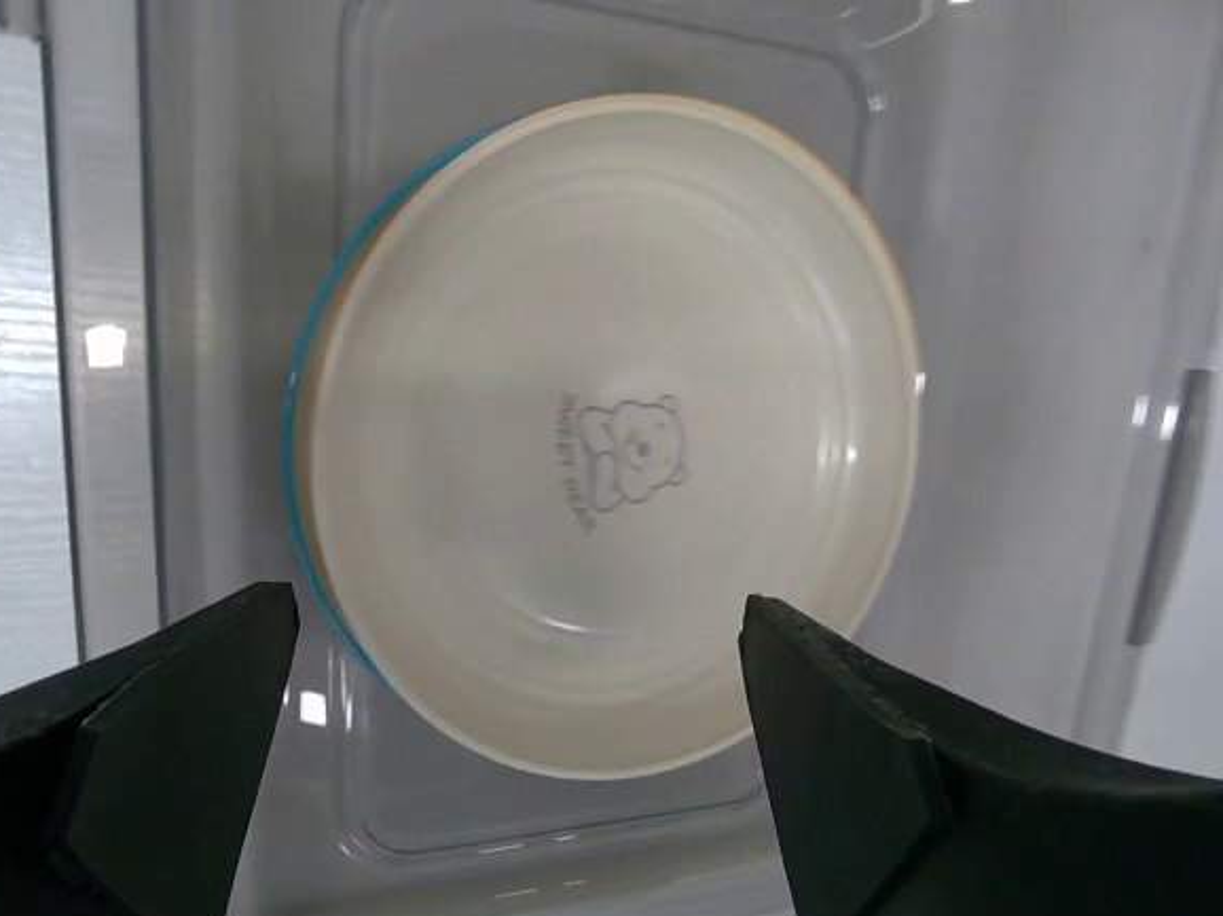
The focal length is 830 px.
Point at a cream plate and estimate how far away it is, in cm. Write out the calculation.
Pixel: (610, 396)
Edges: (375, 667), (848, 194)
Apparent size = √((848 - 375)² + (667 - 194)²) = 669 px
True size ≈ 19.6 cm
Distance from the camera = focal length × true size / apparent size = 830 × 19.6 / 669 = 24.3 cm
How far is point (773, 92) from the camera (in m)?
0.283
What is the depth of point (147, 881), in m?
0.098
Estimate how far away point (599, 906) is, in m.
0.338
